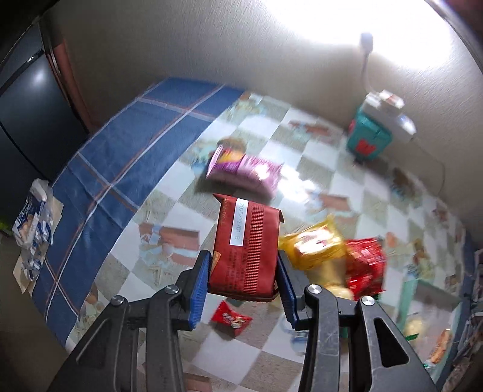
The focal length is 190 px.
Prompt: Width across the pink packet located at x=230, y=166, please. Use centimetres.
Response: roughly 4.7 cm

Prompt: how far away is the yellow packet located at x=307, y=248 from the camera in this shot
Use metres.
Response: roughly 0.193 m

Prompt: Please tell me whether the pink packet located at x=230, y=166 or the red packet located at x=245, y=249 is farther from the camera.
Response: the pink packet

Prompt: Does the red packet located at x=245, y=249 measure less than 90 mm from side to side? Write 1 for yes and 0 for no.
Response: 1

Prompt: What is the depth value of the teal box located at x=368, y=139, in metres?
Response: roughly 0.274 m

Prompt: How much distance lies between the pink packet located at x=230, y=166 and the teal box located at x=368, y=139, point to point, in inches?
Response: roughly 10.5 in

